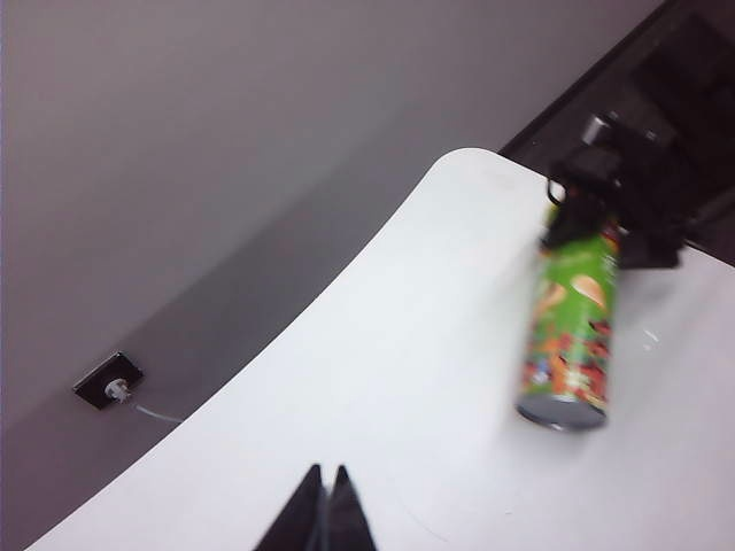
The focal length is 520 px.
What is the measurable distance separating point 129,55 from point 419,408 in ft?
1.74

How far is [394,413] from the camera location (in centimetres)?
46.5

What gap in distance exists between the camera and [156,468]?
1.497 ft

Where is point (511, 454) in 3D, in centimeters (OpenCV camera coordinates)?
(11.2, 14.8, 43.5)

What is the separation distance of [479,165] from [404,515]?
0.40 m

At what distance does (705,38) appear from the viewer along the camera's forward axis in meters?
0.32

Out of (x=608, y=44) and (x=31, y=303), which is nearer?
(x=31, y=303)

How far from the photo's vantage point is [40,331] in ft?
2.41

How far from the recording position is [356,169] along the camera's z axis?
106.6 cm

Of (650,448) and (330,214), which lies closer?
(650,448)

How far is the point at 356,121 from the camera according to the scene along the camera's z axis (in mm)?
990

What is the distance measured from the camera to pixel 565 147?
1.63 meters

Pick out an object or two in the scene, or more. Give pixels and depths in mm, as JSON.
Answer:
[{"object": "small socket plate", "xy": [107, 377], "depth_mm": 861}, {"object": "bucket", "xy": [569, 333], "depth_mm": 414}]

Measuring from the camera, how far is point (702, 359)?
0.47 meters

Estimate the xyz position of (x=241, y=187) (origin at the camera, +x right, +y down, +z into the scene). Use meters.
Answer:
(-0.225, -0.148, 0.867)

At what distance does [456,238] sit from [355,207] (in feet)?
1.91

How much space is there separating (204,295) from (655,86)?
77.8 cm

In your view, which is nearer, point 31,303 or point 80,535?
point 80,535
